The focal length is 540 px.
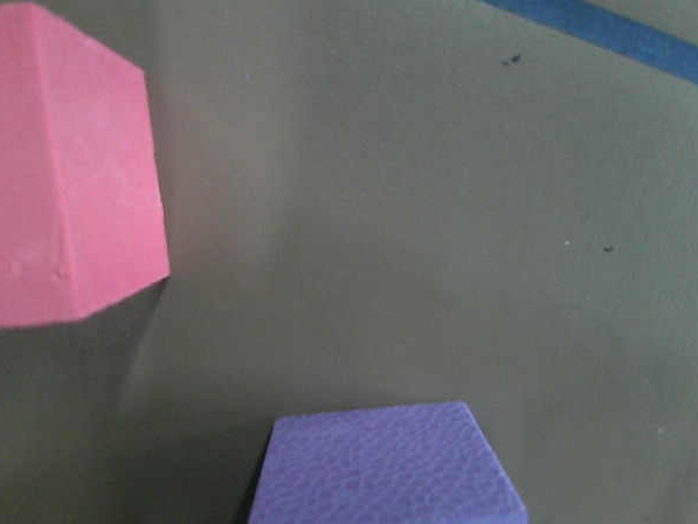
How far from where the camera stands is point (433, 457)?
13.7 cm

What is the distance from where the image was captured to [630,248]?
173mm

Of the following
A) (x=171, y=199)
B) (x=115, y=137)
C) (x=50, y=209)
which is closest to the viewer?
(x=50, y=209)

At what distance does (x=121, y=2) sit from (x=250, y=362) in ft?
0.381

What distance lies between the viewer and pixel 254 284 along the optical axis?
171mm

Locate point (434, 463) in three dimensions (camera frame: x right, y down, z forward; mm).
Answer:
(21, 50, 134)

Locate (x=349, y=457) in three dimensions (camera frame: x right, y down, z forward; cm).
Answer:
(0.0, 5.1, 14.2)

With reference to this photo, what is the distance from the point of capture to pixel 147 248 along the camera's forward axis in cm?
15.1

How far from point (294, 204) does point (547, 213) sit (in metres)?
0.080

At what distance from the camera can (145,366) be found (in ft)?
0.566

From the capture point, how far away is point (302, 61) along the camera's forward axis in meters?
0.163

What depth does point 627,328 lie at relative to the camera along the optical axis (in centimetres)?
17.6

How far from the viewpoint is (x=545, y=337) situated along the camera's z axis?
0.175m

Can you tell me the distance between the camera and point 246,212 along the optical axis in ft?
0.550

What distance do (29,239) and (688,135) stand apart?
18.4 centimetres

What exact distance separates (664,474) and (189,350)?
163mm

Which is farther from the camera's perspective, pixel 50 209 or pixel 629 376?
pixel 629 376

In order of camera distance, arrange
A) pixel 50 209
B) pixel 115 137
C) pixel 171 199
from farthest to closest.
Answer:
1. pixel 171 199
2. pixel 115 137
3. pixel 50 209

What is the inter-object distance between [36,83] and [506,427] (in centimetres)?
16.2

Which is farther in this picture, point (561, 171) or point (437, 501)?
point (561, 171)

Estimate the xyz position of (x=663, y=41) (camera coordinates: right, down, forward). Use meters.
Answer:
(0.096, -0.067, 0.165)

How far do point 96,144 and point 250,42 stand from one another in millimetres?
61
